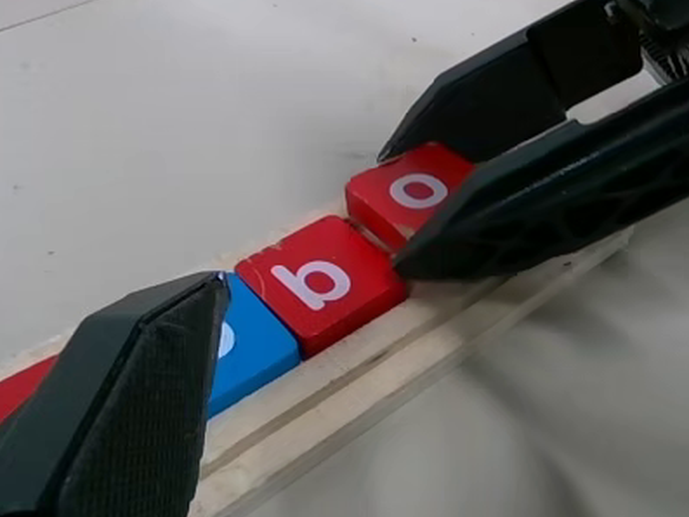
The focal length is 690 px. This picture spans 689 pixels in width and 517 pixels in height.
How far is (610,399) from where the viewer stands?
0.14m

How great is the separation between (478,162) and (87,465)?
138 mm

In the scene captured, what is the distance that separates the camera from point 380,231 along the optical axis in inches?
6.46

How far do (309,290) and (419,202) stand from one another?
0.03 m

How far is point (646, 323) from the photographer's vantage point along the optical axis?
15.5 cm

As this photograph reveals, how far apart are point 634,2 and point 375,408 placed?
0.329ft

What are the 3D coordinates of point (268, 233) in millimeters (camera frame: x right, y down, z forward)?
(-20, -7, 184)

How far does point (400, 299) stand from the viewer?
0.522 ft

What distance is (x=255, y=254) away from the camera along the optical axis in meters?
0.17

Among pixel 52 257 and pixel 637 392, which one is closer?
pixel 637 392

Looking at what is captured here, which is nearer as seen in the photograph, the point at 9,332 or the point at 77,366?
the point at 77,366

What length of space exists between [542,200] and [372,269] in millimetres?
46

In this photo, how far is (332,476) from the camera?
0.432ft

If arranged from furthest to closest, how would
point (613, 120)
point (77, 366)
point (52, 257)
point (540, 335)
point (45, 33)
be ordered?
point (45, 33)
point (52, 257)
point (540, 335)
point (613, 120)
point (77, 366)

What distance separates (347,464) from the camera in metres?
0.13

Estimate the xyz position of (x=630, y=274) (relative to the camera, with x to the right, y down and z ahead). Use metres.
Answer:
(0.072, 0.004, 0.167)

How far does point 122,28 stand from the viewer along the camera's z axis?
280 mm

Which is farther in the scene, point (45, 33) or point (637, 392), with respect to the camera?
point (45, 33)

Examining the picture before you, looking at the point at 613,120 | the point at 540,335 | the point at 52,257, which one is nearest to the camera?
the point at 613,120

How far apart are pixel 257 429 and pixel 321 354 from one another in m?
0.02

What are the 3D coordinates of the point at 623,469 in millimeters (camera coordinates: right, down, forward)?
(54, 41, 128)

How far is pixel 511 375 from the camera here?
0.481ft

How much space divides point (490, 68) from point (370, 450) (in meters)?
0.10
